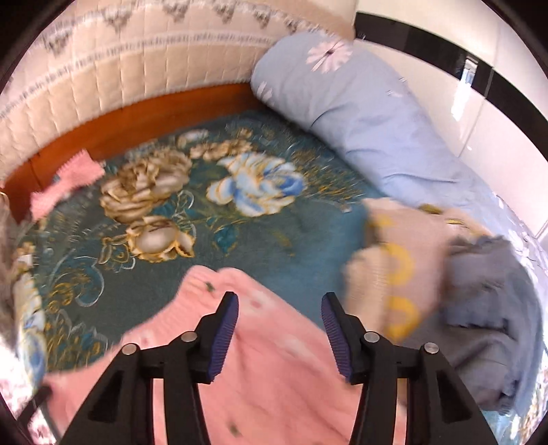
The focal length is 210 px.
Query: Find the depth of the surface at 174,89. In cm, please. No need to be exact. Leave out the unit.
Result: 42
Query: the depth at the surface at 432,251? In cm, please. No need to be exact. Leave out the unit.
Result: 22
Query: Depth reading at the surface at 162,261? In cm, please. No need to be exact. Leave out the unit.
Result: 26
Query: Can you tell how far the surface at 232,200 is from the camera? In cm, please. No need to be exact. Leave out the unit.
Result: 36
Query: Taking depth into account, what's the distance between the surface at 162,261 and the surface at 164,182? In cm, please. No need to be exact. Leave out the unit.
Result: 19
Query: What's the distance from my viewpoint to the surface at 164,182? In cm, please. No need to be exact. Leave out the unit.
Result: 36
